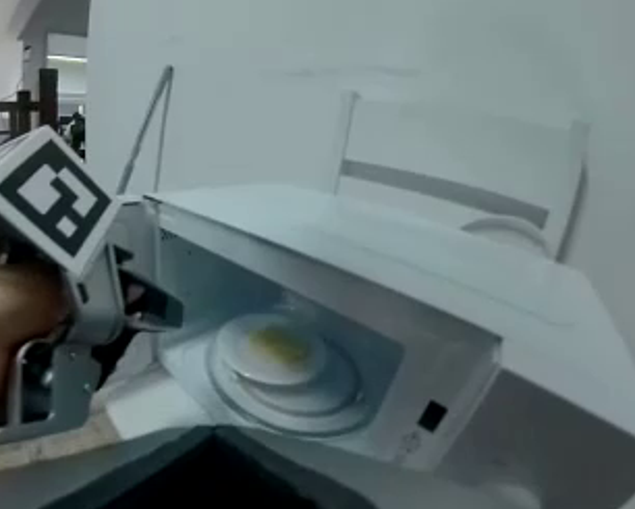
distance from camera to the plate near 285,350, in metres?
Approx. 0.423 m.
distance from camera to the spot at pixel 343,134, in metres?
Approx. 0.524 m.
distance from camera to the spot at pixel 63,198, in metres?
Approx. 0.121 m.
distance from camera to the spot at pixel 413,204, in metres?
Approx. 0.481 m.
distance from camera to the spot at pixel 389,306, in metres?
Approx. 0.190 m.
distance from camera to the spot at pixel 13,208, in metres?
Approx. 0.094 m.
